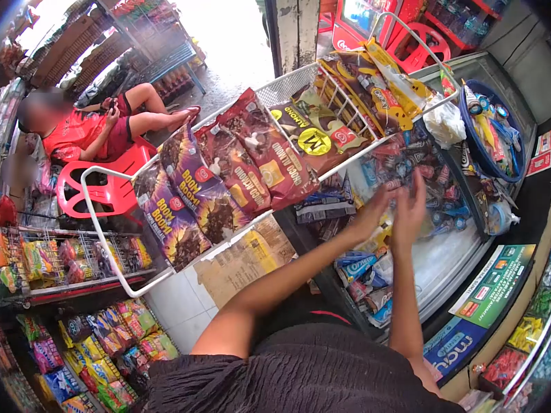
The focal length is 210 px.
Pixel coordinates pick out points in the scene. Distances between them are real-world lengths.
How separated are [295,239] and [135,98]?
4.567ft

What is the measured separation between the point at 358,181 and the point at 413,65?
1.059m

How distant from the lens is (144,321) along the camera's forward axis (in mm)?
1043

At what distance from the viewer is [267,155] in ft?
0.938

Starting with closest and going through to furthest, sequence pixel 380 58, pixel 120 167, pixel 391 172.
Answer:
pixel 380 58
pixel 391 172
pixel 120 167

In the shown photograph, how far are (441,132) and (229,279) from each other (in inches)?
52.99

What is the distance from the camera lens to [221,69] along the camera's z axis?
162.3 cm

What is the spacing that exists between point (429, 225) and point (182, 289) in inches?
62.80

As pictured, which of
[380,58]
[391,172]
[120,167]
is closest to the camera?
[380,58]

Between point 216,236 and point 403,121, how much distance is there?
1.096 ft

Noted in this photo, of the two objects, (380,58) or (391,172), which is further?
(391,172)

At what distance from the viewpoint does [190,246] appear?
268 mm

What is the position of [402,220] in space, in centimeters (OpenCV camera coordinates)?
(20.7, 2.2, 30.0)

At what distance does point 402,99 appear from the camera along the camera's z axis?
0.262 meters

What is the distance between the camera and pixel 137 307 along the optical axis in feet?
3.543

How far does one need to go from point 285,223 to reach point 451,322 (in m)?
0.523

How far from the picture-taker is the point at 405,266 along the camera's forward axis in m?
0.290

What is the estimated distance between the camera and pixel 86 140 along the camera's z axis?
852 millimetres

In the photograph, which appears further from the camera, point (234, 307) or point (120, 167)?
point (120, 167)

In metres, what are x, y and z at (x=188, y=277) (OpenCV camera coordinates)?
(-0.611, 0.500, 1.341)

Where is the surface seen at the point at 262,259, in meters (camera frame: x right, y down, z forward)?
(-0.083, 0.329, 1.298)

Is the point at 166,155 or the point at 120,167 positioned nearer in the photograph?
the point at 166,155

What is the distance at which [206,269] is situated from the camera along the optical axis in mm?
1339
